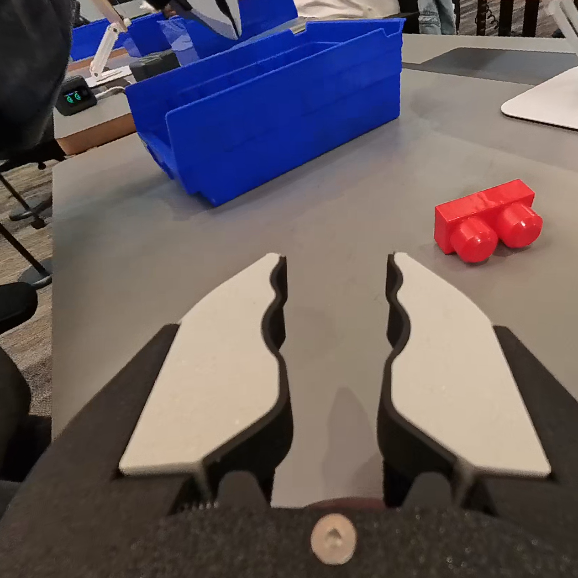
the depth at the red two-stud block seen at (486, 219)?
Approximately 23.2 cm.
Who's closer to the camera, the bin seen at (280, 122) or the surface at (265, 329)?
The surface at (265, 329).
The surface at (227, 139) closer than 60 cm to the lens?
Yes.
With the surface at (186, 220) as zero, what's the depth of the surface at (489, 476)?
Approximately -34.5 cm.
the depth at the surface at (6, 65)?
Approximately 37.9 cm.
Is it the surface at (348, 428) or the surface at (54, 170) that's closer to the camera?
The surface at (348, 428).
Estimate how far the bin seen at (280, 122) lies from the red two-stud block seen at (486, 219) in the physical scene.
Approximately 24.2 cm.
